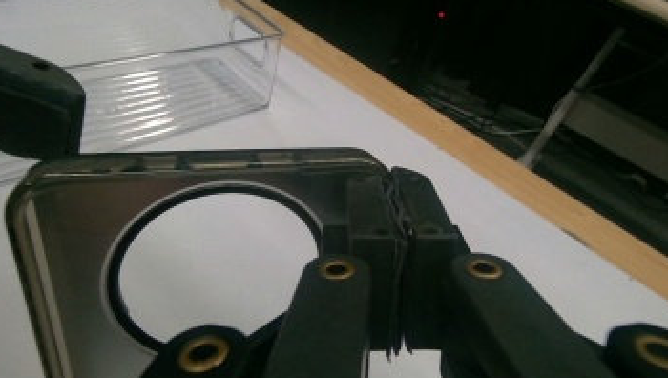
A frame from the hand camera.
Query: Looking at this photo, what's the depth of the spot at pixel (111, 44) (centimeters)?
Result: It's about 40.3 cm away.
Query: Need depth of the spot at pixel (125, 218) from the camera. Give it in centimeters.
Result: I'd say 9.6 cm.
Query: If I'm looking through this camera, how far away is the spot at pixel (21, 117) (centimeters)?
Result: I'd say 9.9 cm.
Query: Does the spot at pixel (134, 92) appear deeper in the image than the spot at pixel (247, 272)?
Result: Yes
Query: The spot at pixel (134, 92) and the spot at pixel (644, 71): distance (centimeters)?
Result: About 181.6 cm apart.
